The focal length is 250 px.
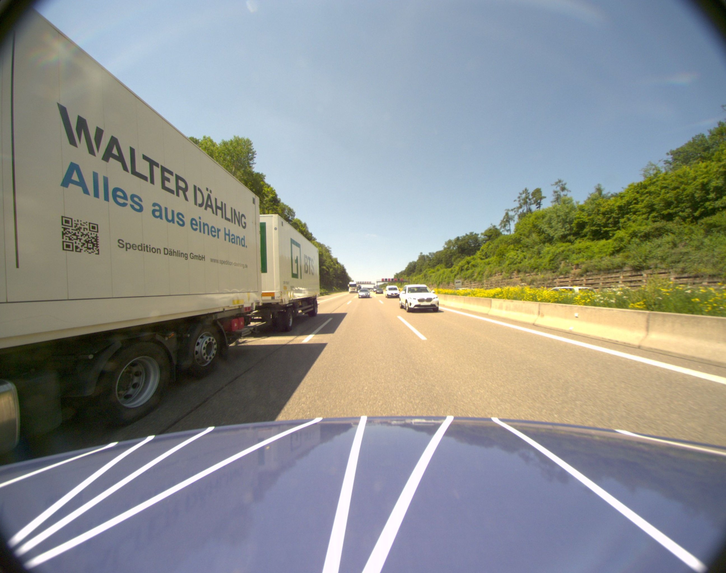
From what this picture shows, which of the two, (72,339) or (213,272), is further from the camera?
(213,272)

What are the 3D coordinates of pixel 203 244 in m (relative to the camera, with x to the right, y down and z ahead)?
(-2.80, -0.78, 4.44)

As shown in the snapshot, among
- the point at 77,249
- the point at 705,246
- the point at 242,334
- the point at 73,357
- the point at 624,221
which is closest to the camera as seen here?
the point at 77,249

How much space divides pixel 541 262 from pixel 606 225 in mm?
9404

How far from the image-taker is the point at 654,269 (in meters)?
26.0

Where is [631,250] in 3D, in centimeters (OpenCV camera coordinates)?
(2994, -434, 2858)

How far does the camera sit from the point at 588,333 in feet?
22.9

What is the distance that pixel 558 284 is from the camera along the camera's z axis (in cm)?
3875

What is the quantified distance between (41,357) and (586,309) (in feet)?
37.2

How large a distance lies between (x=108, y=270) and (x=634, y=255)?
4091cm

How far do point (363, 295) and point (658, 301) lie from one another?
33195 millimetres

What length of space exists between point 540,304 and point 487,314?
2.82 meters

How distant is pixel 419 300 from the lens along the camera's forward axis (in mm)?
15861

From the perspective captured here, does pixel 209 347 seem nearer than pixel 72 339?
No

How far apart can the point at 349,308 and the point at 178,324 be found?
16946mm

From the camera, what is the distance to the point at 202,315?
14.2ft

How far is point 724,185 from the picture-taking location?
2478 cm

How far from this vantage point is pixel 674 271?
24.2 m

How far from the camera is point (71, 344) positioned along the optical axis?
7.89 ft

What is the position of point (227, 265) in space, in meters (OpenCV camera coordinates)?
(-2.78, -0.48, 5.18)

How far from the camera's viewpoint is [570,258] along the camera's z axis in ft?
124

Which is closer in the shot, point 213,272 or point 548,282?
point 213,272

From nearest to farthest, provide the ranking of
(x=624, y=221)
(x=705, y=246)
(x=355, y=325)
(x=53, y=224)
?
(x=53, y=224)
(x=355, y=325)
(x=705, y=246)
(x=624, y=221)
